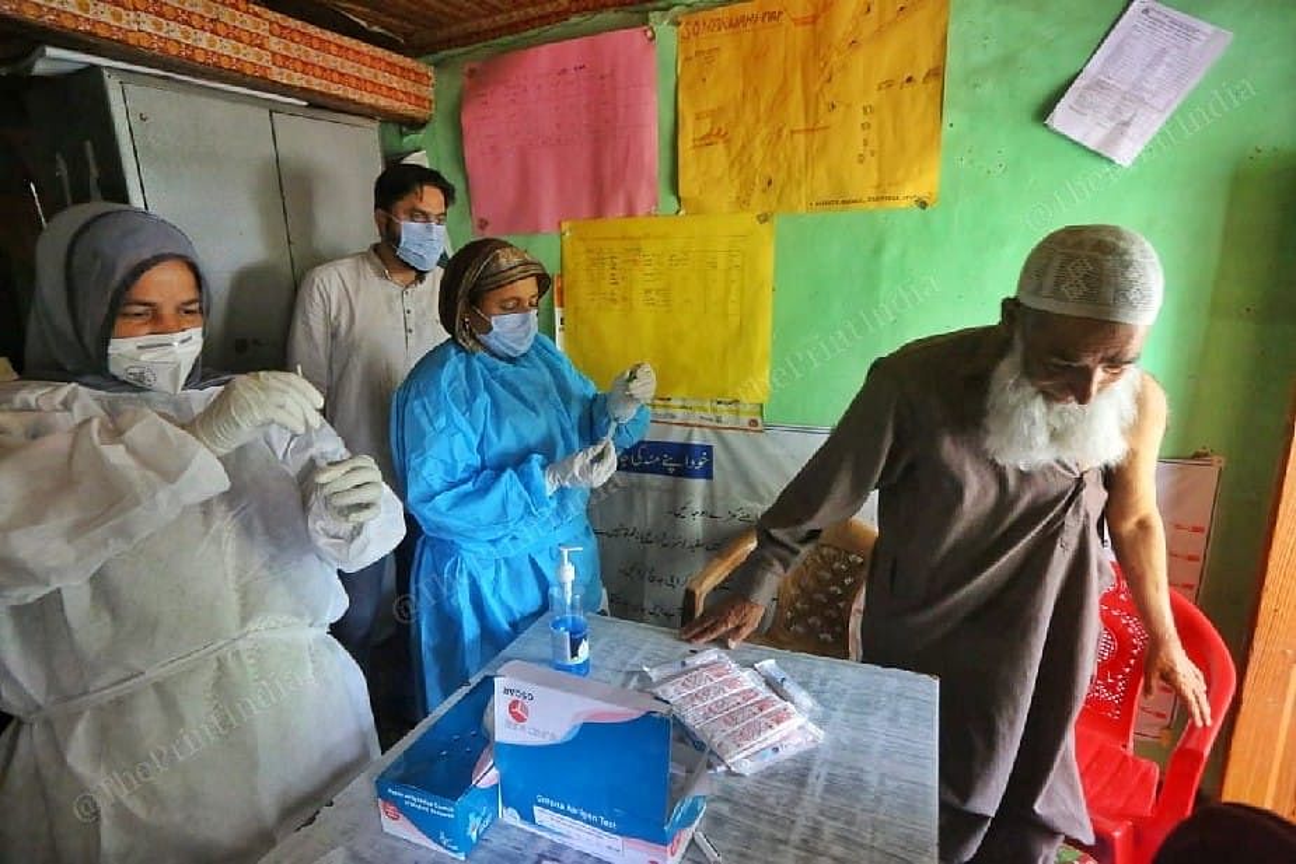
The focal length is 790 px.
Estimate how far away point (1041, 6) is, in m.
1.423
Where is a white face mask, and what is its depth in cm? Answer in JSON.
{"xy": [156, 359], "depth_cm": 97.8}
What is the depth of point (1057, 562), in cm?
104.1
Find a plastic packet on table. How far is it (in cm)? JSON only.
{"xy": [779, 749], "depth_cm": 93.0}
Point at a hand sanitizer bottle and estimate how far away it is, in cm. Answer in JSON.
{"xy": [568, 621], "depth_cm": 109.5}
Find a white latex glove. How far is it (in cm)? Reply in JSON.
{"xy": [257, 409], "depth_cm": 92.2}
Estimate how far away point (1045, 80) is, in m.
1.445
